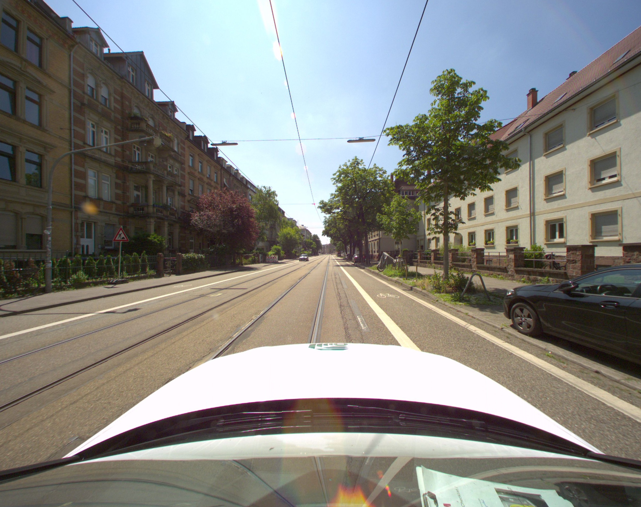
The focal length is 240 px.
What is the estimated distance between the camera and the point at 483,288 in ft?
29.9

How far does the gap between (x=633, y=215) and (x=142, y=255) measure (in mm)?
29321

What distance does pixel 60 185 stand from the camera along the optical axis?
15352mm

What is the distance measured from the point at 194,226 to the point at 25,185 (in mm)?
11980

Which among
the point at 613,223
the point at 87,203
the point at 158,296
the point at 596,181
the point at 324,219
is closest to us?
the point at 158,296

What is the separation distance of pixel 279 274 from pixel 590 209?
765 inches

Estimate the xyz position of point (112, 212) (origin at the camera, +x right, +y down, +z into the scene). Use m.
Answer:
(-16.96, -3.12, 19.13)

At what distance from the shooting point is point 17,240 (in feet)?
43.8

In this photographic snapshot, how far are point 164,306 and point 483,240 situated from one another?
2567 cm

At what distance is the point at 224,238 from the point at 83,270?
14864 mm

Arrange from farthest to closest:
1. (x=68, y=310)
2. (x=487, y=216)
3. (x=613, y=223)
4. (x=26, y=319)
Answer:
(x=487, y=216)
(x=613, y=223)
(x=68, y=310)
(x=26, y=319)

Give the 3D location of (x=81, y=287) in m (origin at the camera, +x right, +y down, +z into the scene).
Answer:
(-11.04, 1.57, 10.89)

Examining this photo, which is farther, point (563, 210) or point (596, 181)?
point (563, 210)

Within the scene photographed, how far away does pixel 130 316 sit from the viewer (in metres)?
6.04

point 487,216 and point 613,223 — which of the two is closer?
point 613,223

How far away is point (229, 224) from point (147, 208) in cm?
678

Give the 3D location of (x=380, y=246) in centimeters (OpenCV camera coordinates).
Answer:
(960, -91, 4115)

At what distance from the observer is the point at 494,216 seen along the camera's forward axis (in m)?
21.4

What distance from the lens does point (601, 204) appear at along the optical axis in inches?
509

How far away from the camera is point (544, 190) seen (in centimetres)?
1633

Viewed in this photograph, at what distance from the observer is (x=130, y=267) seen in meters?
14.2

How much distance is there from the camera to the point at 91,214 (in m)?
17.3

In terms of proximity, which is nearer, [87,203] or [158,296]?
[158,296]
